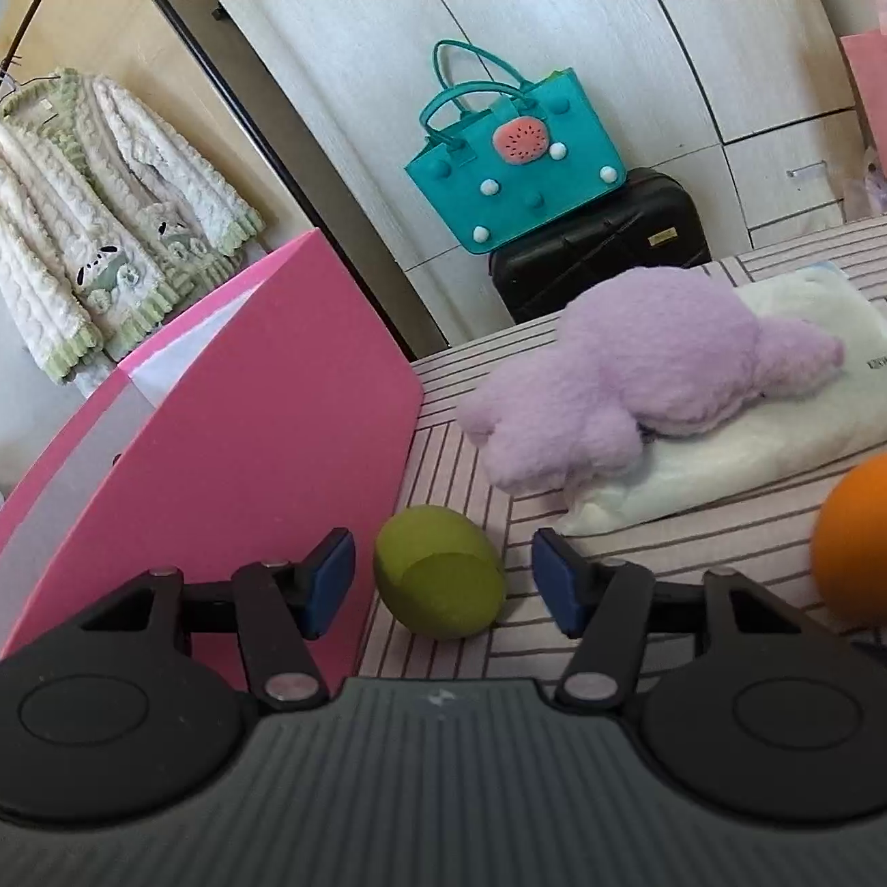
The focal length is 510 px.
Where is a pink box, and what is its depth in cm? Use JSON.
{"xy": [258, 437], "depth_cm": 16.0}
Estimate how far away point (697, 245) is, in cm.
67.6
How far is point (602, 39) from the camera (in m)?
0.656
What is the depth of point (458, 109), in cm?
78.1
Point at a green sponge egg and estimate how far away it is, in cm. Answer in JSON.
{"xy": [439, 580], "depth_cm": 14.2}
